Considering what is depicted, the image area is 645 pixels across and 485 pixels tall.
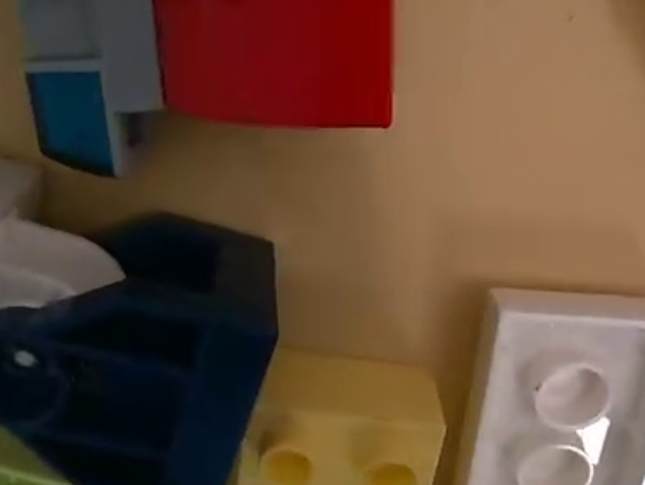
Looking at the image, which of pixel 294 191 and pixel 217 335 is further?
pixel 294 191

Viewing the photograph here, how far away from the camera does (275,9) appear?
0.261 ft

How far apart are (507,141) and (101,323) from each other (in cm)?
6.8

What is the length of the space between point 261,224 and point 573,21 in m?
0.058

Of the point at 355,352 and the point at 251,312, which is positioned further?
the point at 355,352

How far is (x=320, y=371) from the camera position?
0.117 meters

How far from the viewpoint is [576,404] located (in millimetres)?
116

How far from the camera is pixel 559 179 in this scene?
0.111 meters

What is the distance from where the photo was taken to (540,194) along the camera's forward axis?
112 millimetres

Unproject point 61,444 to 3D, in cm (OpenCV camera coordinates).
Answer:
(-3.5, 2.7, 8.9)

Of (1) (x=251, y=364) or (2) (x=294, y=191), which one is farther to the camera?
(2) (x=294, y=191)

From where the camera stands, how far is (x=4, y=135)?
0.362 ft

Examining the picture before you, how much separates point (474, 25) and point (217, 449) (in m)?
0.072

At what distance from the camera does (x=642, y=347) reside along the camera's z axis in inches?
4.43

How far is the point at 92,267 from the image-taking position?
94 mm

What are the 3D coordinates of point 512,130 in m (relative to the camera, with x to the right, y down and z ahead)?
(0.030, -0.018, 0.109)

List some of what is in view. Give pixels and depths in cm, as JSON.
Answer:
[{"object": "red block", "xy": [275, 2], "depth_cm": 7.9}, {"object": "pale yellow block", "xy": [336, 470], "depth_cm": 10.9}, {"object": "long white block", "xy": [552, 470], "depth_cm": 12.0}]

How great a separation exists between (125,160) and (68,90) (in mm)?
12
